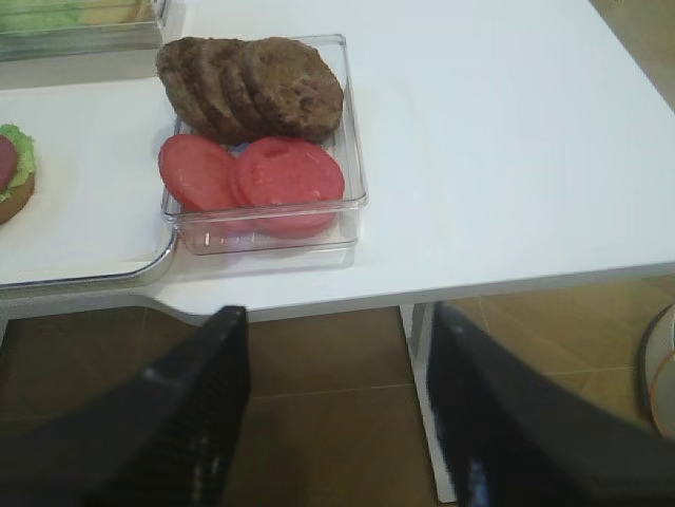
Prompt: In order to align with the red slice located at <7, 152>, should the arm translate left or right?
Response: Easy: left.

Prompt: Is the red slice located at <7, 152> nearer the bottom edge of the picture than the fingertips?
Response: No.

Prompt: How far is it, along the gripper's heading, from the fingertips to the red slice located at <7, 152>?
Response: Around 285 millimeters forward.

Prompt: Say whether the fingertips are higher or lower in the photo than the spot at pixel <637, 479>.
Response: In the photo, the fingertips appear higher than the spot at pixel <637, 479>.

